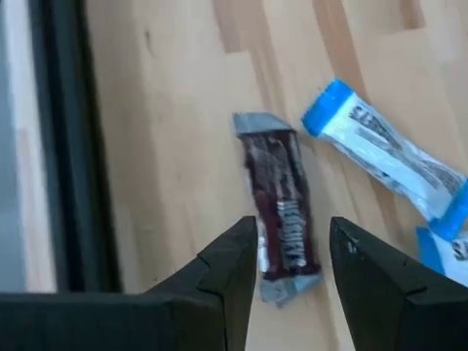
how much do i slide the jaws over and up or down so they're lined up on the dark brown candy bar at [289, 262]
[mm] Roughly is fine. left: 1, down: 29
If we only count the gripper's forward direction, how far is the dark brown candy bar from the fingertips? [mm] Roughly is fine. 24
